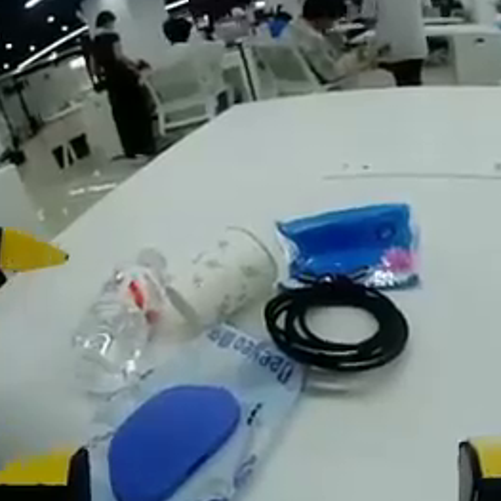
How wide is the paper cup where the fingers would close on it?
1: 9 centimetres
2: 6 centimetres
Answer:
2
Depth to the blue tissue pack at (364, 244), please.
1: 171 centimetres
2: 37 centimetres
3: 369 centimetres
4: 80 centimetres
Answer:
2
